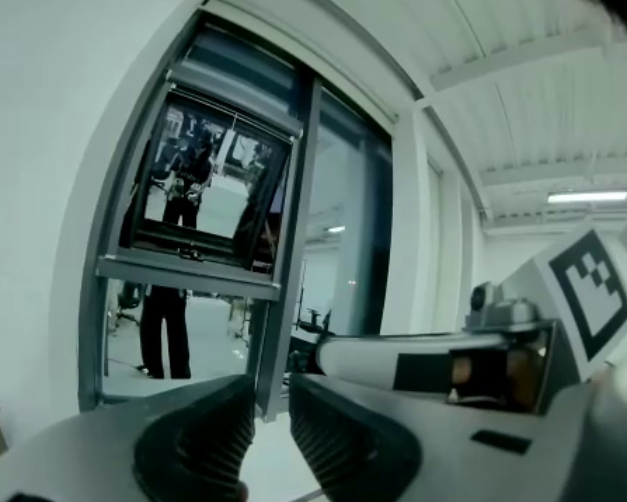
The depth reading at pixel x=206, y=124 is 0.763 metres.
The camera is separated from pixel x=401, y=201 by 1.509 metres.
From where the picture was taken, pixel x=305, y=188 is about 1.008 metres away.
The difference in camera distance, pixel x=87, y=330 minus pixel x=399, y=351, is 0.305 metres.
